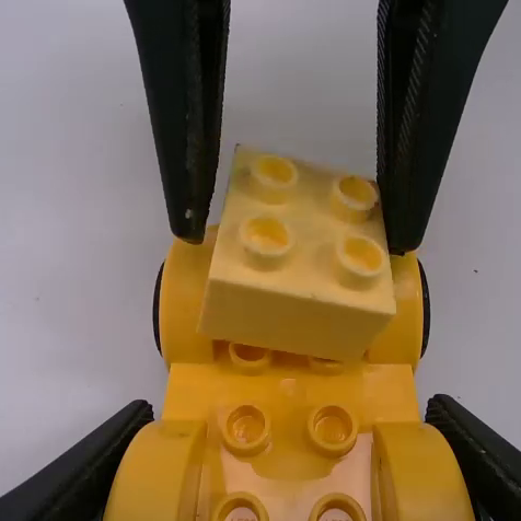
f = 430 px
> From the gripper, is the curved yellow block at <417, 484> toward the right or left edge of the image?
Right
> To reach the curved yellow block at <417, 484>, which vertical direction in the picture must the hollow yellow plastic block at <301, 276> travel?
Down
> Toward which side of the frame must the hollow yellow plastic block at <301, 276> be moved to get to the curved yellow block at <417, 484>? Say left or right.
Right
